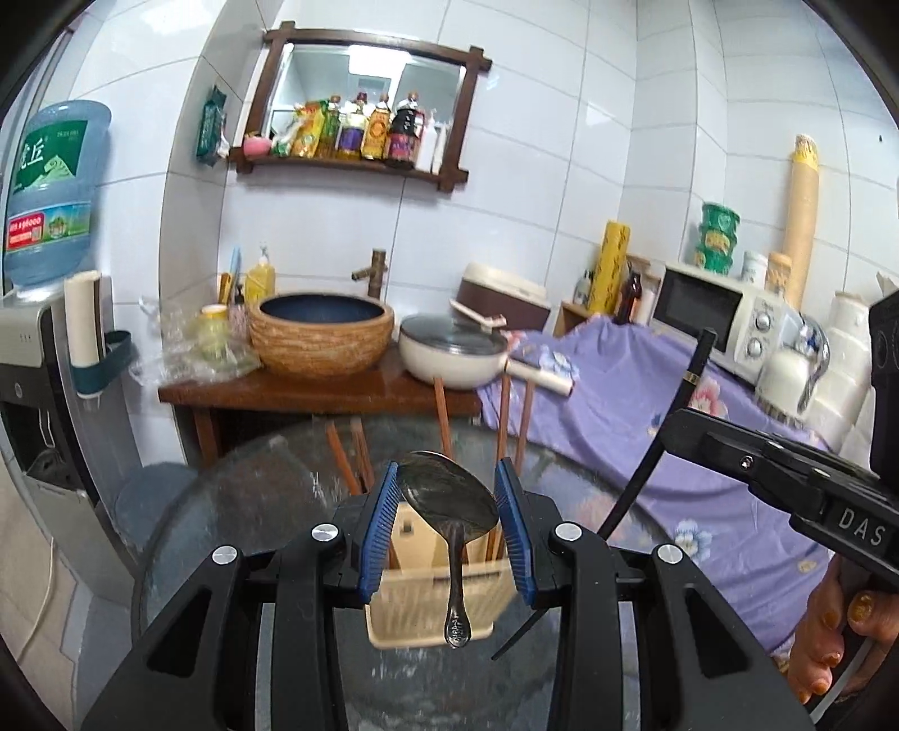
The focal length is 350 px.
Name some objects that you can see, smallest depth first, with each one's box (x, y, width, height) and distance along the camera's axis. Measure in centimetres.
1. beige plastic utensil holder: [366, 502, 150, 147], 23.3 cm
2. brown wooden chopstick: [326, 421, 36, 74], 23.5 cm
3. brown round basin: [249, 292, 145, 86], 67.9 cm
4. green round container: [702, 202, 39, 38], 74.5 cm
5. green round container: [698, 226, 40, 30], 78.3 cm
6. green round container: [694, 246, 39, 30], 79.0 cm
7. yellow soap bottle: [244, 246, 31, 59], 90.7 cm

